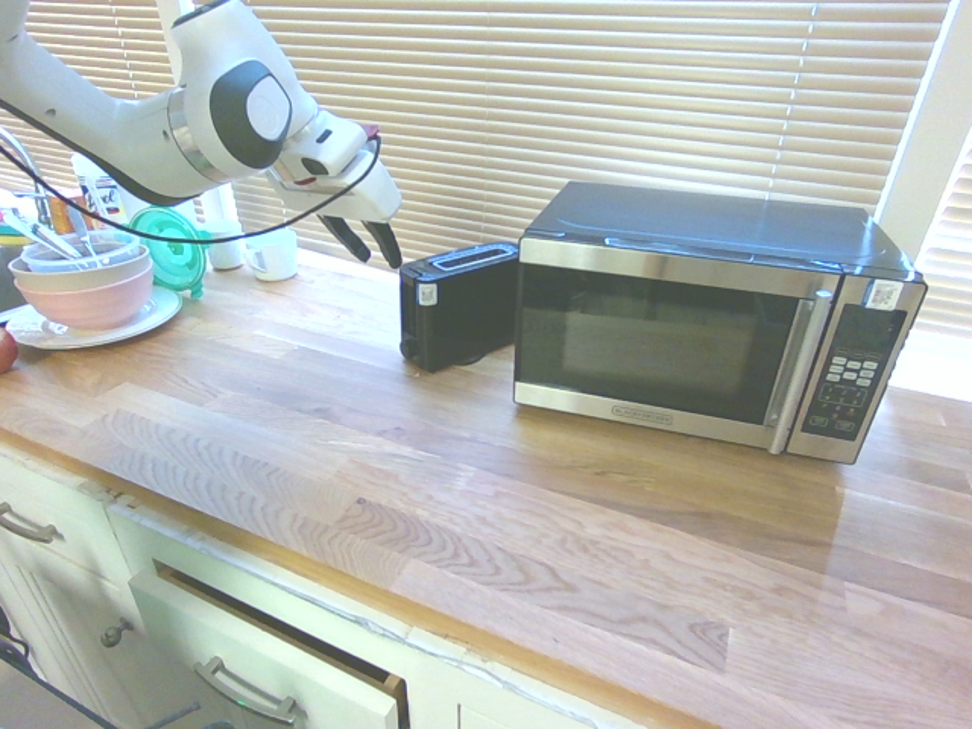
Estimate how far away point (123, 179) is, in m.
0.576
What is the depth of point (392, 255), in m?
0.778
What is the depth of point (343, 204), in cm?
71.4
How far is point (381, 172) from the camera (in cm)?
66.6
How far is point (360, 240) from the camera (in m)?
0.830
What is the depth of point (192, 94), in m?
0.530
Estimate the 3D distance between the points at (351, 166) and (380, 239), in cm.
12.1
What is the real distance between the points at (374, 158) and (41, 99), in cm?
29.4
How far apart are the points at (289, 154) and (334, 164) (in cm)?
5.6
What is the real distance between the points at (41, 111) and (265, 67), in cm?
18.5
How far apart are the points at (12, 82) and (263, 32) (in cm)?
22.2
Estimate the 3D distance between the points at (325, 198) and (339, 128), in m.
0.100
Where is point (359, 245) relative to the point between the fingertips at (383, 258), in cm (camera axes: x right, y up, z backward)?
-3.4, 1.9, -0.4
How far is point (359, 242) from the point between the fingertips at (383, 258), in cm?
4.1
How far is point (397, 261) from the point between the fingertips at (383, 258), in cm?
4.4
